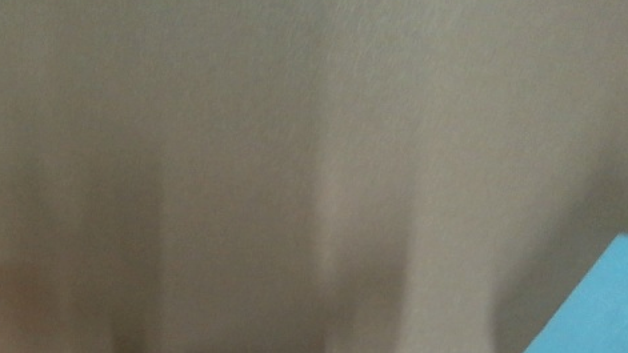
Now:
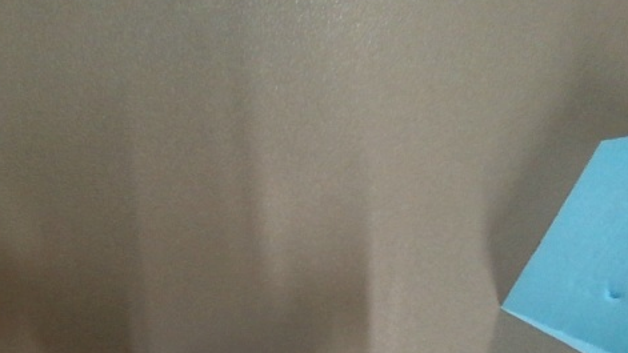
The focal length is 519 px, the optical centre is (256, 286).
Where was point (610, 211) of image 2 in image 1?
[612, 311]
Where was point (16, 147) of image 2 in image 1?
[59, 185]
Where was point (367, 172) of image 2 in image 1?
[382, 241]
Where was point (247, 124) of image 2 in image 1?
[272, 185]
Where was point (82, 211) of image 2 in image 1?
[112, 249]
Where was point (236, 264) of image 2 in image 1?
[249, 313]
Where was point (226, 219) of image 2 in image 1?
[243, 270]
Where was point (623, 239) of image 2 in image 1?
[618, 344]
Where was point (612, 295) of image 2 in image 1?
out of view
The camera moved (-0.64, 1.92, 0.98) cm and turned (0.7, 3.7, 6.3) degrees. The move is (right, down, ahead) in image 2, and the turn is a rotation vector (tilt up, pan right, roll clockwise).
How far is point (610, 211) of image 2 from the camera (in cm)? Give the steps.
In image 1: (612, 311)
Lens distortion: small
Corrected for the turn = (612, 311) rotated by (-0.7, -3.7, -6.3) degrees = (566, 280)
Disparity in y = 280 − 211 = 69 px
Pixels from centre = 280 − 286 = -6 px
Depth = (focal length × move down − pixels from centre × move ahead) / disparity = (519 × 1.92 − (-6) × 0.98) / 69 = (996.48 − (-5.88)) / 69 = 1002.36 / 69 = 14.5 cm
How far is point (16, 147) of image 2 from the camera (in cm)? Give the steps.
In image 1: (59, 185)
Lens distortion: small
Corrected for the turn = (59, 185) rotated by (-0.7, -3.7, -6.3) degrees = (10, 213)
Disparity in y = 213 − 147 = 66 px
Pixels from centre = 213 − 286 = -73 px
Depth = (focal length × move down − pixels from centre × move ahead) / disparity = (519 × 1.92 − (-73) × 0.98) / 66 = (996.48 − (-71.54)) / 66 = 1068.02 / 66 = 16.2 cm
